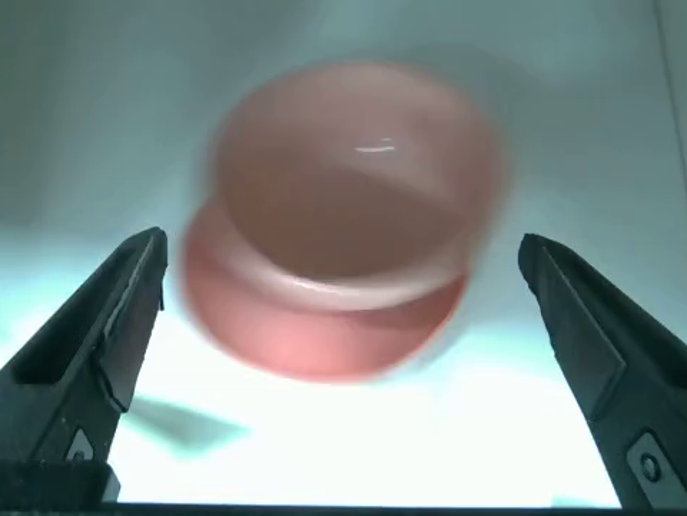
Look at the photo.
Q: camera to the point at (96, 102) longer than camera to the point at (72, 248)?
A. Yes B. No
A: A. Yes
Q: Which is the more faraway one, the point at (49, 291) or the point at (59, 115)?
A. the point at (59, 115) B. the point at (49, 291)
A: A. the point at (59, 115)
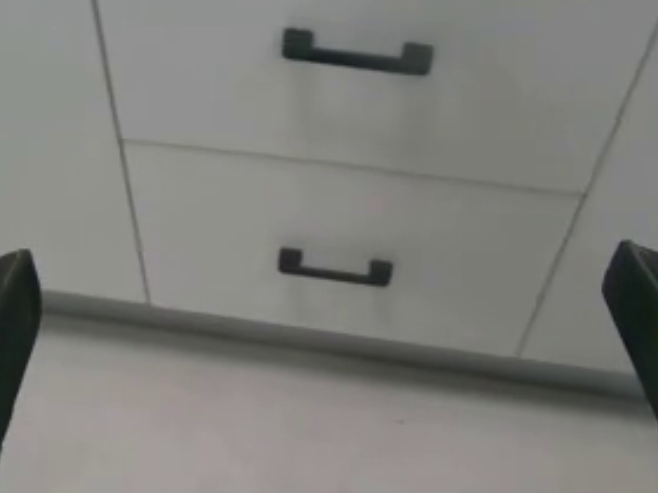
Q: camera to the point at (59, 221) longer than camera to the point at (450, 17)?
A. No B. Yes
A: B. Yes
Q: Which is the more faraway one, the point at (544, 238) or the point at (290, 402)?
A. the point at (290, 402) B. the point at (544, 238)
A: A. the point at (290, 402)
